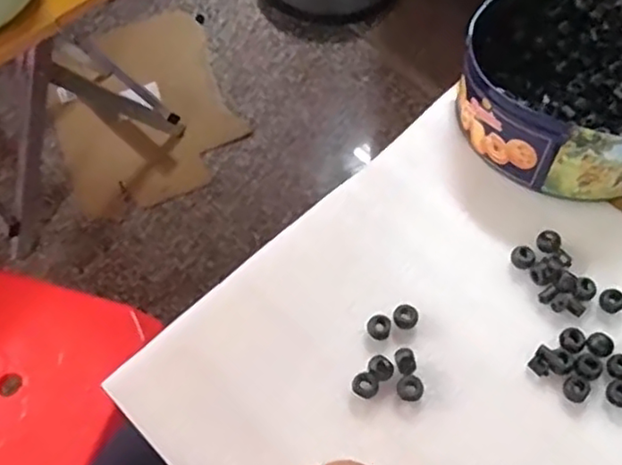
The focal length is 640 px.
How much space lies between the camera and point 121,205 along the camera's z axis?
115.1cm

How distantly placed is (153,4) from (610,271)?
1312mm

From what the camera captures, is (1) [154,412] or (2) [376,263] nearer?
(1) [154,412]

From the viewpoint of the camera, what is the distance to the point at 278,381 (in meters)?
0.44

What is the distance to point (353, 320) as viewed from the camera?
0.46 metres

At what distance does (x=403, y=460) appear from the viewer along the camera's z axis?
0.42m

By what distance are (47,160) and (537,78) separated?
93.8 cm

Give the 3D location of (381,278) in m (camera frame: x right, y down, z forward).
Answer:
(0.052, 0.034, 0.472)

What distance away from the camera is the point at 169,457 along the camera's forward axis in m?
0.42

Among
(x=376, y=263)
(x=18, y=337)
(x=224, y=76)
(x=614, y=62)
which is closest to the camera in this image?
(x=376, y=263)

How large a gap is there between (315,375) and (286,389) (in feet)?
0.07

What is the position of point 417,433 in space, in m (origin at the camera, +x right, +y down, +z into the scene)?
(0.072, 0.135, 0.425)

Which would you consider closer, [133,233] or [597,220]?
[597,220]

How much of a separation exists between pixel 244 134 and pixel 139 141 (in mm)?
199

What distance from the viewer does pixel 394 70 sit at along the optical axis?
4.288ft

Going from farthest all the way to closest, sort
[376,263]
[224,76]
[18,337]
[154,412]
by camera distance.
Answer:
[224,76], [18,337], [376,263], [154,412]

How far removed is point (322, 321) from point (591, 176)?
0.777 ft

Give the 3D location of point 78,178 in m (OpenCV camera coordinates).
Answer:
(-0.417, -0.098, 1.168)

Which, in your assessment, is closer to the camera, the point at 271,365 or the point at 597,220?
the point at 271,365

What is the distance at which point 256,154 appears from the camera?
121.6 cm

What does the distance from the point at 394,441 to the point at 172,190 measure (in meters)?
0.84

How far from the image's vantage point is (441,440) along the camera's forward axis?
1.380ft

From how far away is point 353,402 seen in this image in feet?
1.43
